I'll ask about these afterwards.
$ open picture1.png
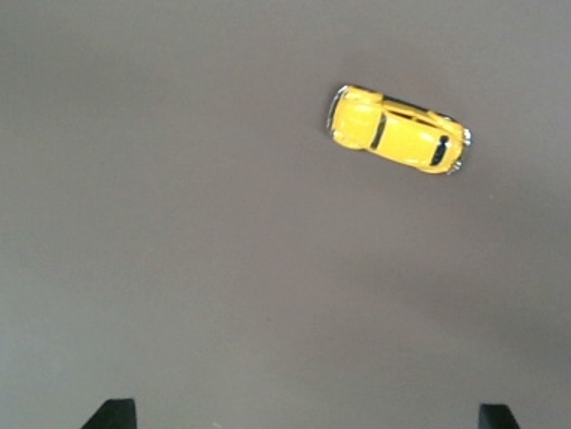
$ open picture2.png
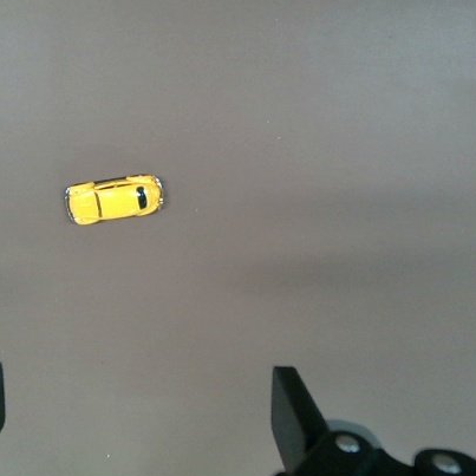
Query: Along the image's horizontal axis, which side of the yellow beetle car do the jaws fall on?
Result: right
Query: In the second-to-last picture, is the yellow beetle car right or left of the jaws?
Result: right
